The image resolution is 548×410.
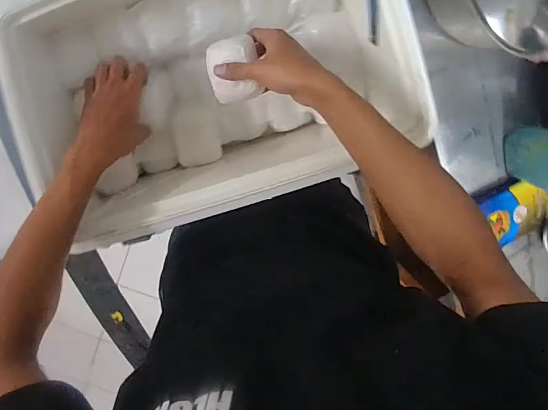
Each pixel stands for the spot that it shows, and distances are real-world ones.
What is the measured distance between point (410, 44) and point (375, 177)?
6.96 inches

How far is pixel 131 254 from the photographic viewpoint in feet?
4.848

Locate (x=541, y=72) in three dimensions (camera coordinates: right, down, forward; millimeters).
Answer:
(497, -224, 619)

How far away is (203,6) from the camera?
1.686 ft

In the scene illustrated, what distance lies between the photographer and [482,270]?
1.112 feet

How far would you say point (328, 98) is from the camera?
1.347 feet

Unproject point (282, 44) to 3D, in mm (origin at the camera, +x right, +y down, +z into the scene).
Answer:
(10, -175, 431)

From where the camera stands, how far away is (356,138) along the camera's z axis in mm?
415

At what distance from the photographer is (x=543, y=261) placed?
29.69 inches

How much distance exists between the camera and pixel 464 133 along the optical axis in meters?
0.622

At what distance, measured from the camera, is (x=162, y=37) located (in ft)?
1.709

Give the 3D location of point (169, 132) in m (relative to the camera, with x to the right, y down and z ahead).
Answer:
(-0.149, -0.101, 0.572)

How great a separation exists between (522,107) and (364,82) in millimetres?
325

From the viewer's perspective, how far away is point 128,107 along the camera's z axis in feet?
1.563
